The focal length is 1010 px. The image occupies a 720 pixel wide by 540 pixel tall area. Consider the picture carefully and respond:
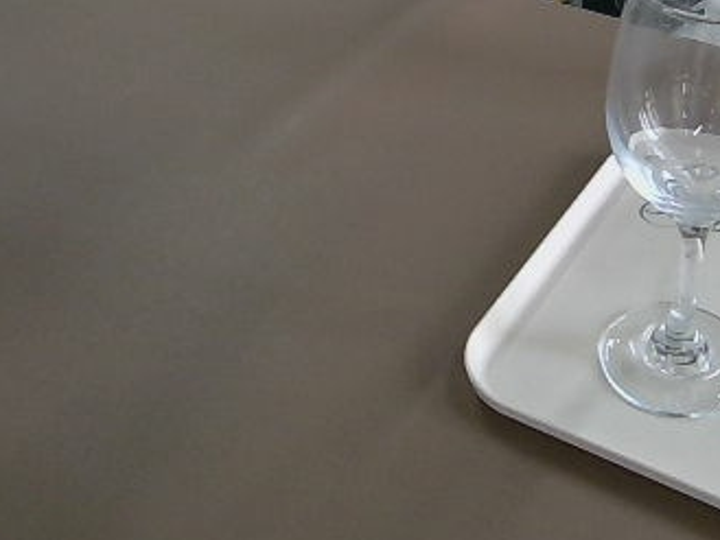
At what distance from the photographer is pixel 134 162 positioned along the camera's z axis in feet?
2.094

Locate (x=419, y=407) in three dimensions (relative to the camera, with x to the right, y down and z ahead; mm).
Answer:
(27, 63, 474)

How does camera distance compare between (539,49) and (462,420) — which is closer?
(462,420)

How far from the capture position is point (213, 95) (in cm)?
68.7

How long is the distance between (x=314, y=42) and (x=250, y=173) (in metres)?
0.155

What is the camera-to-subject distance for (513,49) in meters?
0.696

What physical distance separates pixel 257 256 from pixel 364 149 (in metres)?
0.110

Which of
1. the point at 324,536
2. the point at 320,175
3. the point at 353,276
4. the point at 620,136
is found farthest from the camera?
the point at 320,175

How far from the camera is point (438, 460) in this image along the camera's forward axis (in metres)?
0.452

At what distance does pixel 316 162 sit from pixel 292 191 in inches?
1.14

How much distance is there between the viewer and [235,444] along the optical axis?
47.1cm

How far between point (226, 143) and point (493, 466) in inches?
11.63

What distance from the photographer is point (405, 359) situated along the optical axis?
0.496 m

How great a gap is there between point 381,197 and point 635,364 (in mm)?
184

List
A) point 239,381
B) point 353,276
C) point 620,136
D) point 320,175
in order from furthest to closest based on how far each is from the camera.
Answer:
point 320,175
point 353,276
point 239,381
point 620,136

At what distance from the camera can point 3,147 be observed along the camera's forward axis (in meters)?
0.665

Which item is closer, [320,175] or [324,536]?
[324,536]

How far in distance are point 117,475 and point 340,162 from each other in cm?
23.7

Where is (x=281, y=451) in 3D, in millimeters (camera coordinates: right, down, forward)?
(-35, 80, 465)

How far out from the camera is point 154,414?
0.489 metres

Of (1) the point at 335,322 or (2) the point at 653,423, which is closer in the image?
(2) the point at 653,423

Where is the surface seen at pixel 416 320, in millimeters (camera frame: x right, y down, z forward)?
(29, 25, 515)

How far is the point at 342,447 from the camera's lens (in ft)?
1.518
